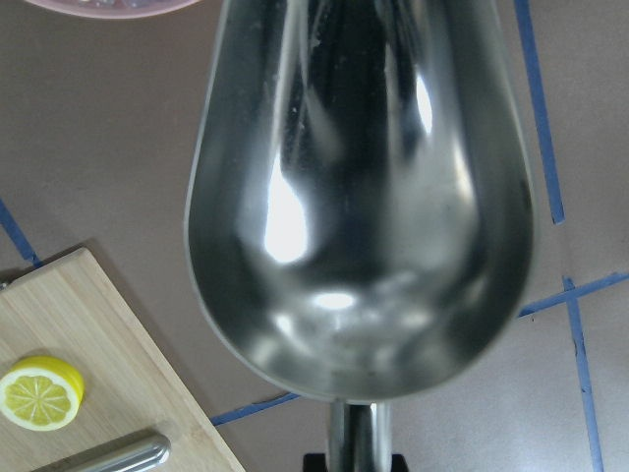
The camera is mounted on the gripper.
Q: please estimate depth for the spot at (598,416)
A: 17.9 inches.
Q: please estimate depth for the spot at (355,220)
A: 5.2 inches.
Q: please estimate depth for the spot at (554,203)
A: 14.5 inches.
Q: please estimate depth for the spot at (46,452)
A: 14.9 inches.
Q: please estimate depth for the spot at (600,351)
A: 16.7 inches.
